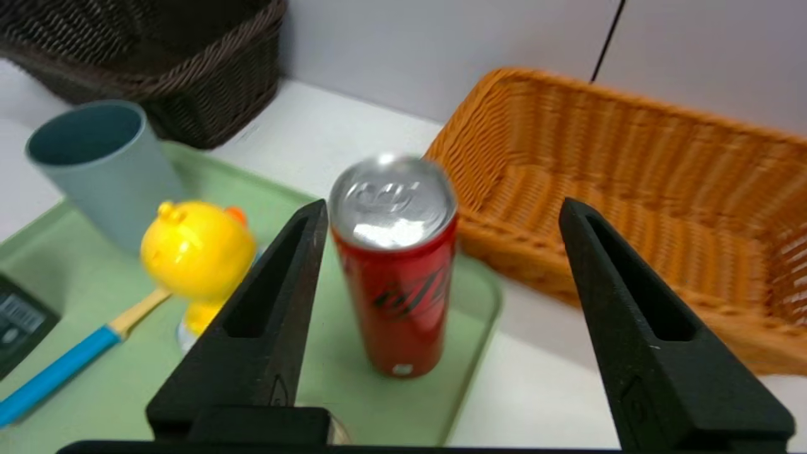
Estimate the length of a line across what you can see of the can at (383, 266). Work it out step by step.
Real span: about 4.9 cm
Edge pixels: (342, 266), (452, 266)
Span in pixels = 452 - 342 = 110 px
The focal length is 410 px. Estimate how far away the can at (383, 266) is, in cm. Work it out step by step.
Depth = focal length * real span / span in pixels = 410 * 4.9 / 110 = 18.3 cm
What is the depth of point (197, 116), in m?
0.370
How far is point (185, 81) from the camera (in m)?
0.326
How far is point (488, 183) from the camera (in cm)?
36.7
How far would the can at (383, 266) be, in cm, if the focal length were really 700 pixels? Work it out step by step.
Depth = focal length * real span / span in pixels = 700 * 4.9 / 110 = 31.2 cm
